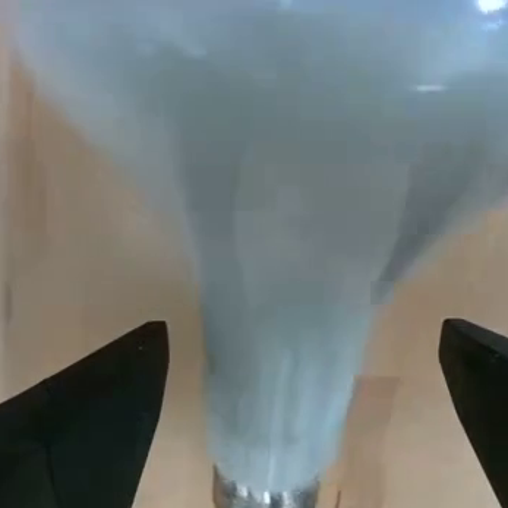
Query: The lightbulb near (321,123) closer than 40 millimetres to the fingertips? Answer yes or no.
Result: No
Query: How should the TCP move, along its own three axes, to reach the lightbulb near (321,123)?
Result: Right by 3 millimetres; up by 45 millimetres; forward by 45 millimetres
